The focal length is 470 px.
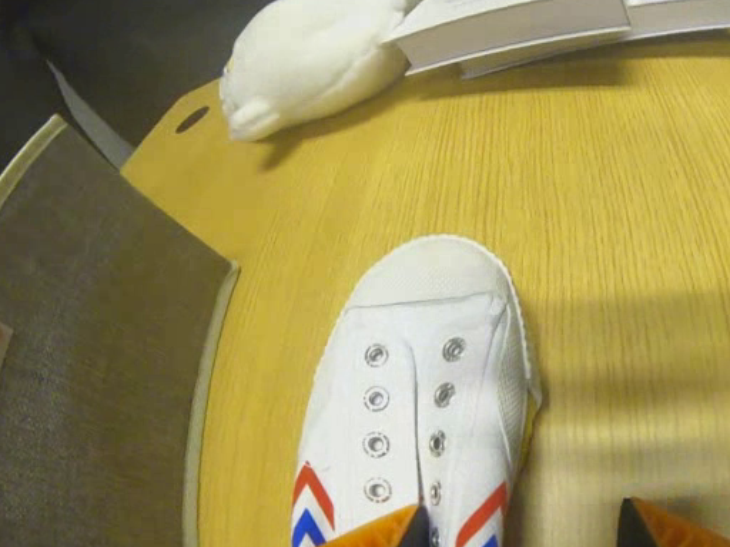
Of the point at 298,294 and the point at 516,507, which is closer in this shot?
the point at 516,507

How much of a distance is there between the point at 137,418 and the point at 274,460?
83mm

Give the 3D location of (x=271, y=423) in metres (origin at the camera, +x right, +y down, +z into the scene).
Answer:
(-0.056, 0.091, 0.247)

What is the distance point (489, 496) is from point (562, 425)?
0.063m

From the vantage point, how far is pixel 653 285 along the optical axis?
0.181 meters

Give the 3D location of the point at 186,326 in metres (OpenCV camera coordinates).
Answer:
(-0.116, 0.034, 0.282)

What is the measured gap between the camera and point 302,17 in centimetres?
33.1

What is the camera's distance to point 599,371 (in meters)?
0.174

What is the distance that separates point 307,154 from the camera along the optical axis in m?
0.382

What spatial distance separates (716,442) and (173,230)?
12.38 inches

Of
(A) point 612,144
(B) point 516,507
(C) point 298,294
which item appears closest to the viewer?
(B) point 516,507

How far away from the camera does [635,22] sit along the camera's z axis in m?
0.258

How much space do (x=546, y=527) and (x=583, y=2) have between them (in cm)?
33.0

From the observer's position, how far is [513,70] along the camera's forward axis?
1.073 feet

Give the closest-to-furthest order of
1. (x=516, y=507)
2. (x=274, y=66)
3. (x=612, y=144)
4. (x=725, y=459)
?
1. (x=725, y=459)
2. (x=516, y=507)
3. (x=612, y=144)
4. (x=274, y=66)

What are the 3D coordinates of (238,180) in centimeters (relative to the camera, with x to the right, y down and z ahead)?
(-12.2, -9.9, 42.0)

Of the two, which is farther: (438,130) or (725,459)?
(438,130)

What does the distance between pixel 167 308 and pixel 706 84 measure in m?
0.383

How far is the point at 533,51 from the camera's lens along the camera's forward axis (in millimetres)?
304

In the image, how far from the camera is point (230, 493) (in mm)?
237

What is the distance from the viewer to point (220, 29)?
0.694 meters

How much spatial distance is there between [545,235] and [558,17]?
6.78 inches

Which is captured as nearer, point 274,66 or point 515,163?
point 515,163
